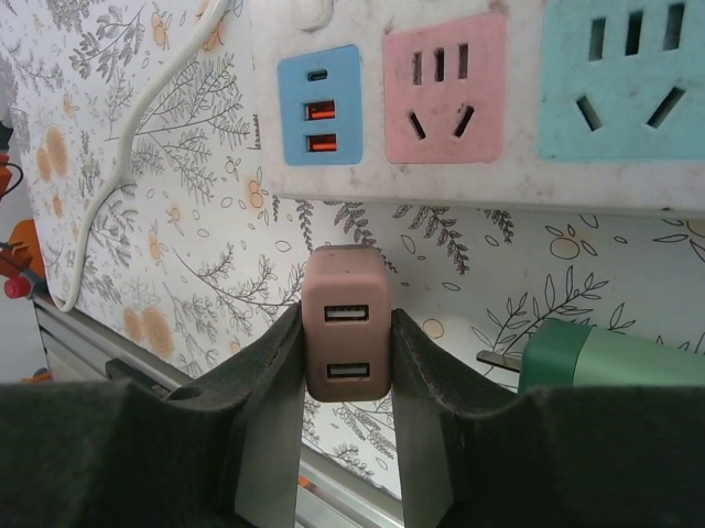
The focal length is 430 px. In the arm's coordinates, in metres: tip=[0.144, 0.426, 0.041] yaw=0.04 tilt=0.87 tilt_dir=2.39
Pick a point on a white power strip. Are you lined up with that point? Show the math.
White power strip: pixel (581, 120)
Going straight down, the gripper lands at: (398, 294)
Offset right in the image: about 0.065 m
Offset up in the image: about 0.063 m
Image right, in the arm's axes = (cos(yaw), sin(yaw)) = (cos(0.04), sin(0.04)) = (0.999, 0.040)
Image up, in the arm's axes = (-sin(yaw), cos(yaw)) = (-0.040, 0.999)
Move = offset right * image right + offset up * image up = 0.065 * (0.999, 0.040) + 0.063 * (-0.040, 0.999) = (0.062, 0.066) m
New position = tip + move = (0.144, 0.426) + (0.062, 0.066) = (0.206, 0.492) m
Distance to move = sqrt(0.062^2 + 0.066^2) = 0.091 m
Lined up (within 0.02 m)? 0.091 >= 0.02, so no
